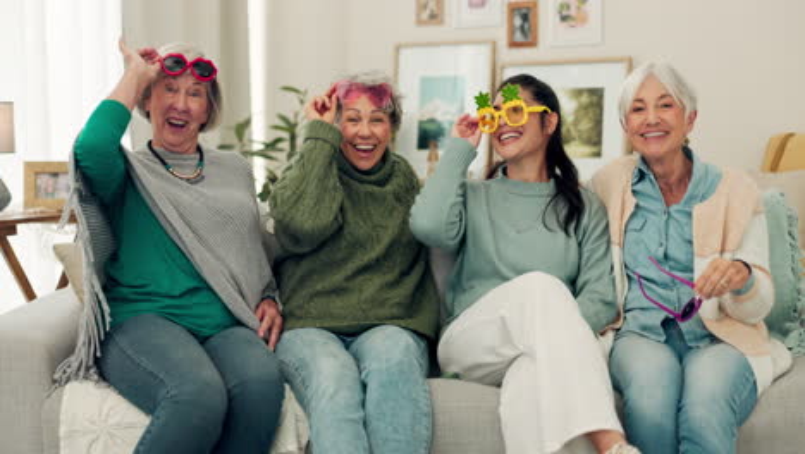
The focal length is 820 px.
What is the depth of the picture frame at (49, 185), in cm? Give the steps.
Opposite edges: (46, 161), (46, 209)
Actual size ≈ 18.0 cm
Apparent size = 209 − 161 = 48 px
Depth = focal length × actual size ÷ apparent size = 820 × 18.0 ÷ 48 = 307.5 cm
